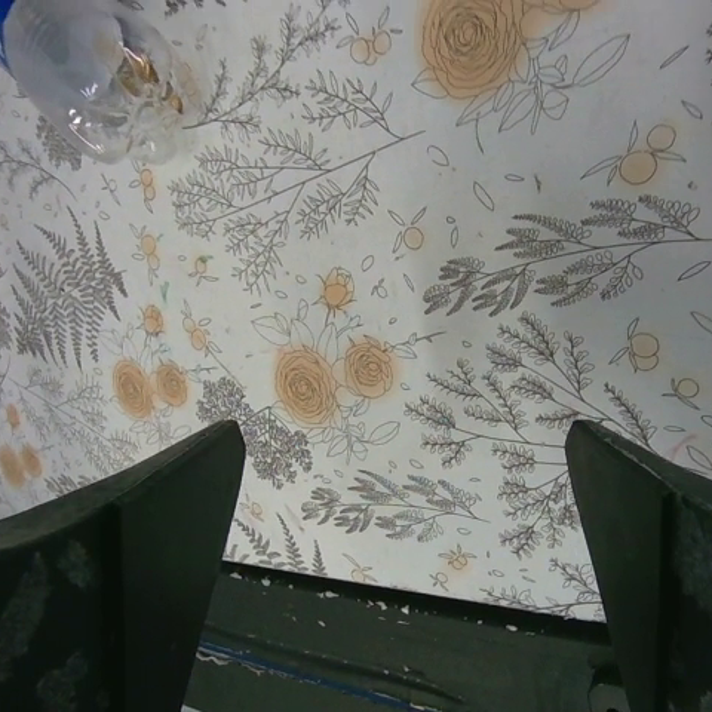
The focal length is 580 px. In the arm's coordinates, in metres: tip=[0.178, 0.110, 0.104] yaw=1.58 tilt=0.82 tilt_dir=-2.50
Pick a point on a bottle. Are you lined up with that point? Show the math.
Bottle: at (100, 73)
Where the gripper would land if lowered vertically: (532, 362)
Error right in the picture ~ -0.171 m
Error up in the picture ~ 0.116 m
Picture right, in the arm's axes = (cos(yaw), sin(yaw)) = (cos(1.58), sin(1.58)) = (-0.009, 1.000)
Picture up, in the arm's axes = (-sin(yaw), cos(yaw)) = (-1.000, -0.009)
Move = error right * picture right + error up * picture up = -0.171 * (-0.009, 1.000) + 0.116 * (-1.000, -0.009) = (-0.114, -0.172) m
Goal = tip + move = (0.178, 0.110) + (-0.114, -0.172) = (0.064, -0.062) m
Length of the move = sqrt((-0.114)**2 + (-0.172)**2) = 0.206 m
Lined up (within 0.02 m)? 0.206 >= 0.02, so no
